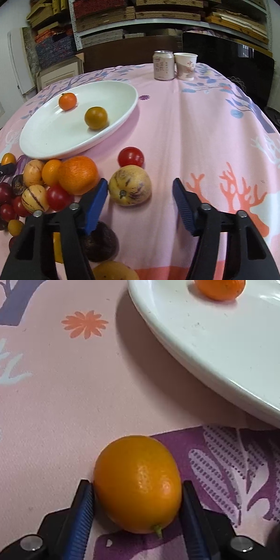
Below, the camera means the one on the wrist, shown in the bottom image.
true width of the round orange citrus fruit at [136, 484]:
3 cm
